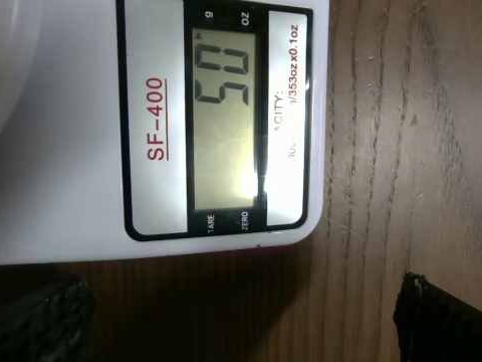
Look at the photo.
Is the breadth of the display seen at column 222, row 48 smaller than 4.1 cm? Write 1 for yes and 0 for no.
1
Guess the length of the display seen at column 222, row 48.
5.1 cm.
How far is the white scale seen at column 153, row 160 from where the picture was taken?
9.1 cm.
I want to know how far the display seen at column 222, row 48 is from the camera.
9.3 cm.
